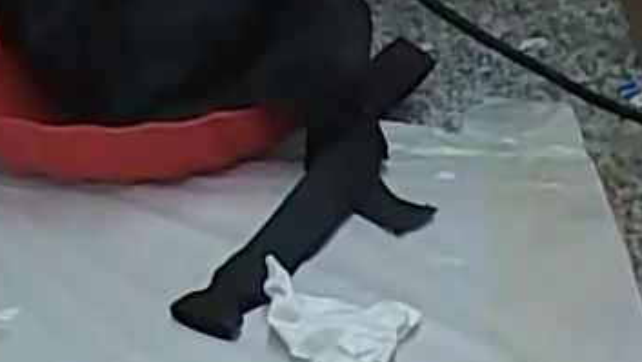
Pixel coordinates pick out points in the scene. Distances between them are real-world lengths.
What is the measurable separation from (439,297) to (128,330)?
5.38 inches

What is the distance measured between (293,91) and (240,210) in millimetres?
78

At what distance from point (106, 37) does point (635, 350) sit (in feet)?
0.974

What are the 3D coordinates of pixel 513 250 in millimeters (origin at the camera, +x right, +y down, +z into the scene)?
(91, 33, 495)

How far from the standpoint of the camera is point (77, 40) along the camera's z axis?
54.2 cm

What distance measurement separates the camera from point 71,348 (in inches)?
17.34

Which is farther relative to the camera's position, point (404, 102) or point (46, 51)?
point (404, 102)

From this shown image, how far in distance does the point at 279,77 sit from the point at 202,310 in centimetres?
15.0

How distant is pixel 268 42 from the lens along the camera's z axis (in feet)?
1.728

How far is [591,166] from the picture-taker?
1.829 feet

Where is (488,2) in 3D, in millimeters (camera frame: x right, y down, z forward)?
(123, -130, 779)

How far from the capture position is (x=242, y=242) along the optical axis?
0.496 metres

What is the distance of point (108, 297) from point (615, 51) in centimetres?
39.2

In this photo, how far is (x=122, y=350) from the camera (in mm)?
435

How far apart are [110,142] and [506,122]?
0.762 feet

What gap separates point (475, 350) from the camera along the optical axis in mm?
427

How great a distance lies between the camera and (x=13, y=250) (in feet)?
1.639

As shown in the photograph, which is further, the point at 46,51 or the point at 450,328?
the point at 46,51

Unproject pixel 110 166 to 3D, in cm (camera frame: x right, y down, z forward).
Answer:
(-10.6, -0.7, 52.7)

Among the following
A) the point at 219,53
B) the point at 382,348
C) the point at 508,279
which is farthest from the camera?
the point at 219,53

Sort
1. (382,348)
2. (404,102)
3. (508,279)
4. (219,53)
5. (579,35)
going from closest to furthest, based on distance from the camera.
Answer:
(382,348)
(508,279)
(219,53)
(404,102)
(579,35)

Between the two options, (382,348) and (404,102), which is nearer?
(382,348)

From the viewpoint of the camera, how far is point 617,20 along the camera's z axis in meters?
0.734
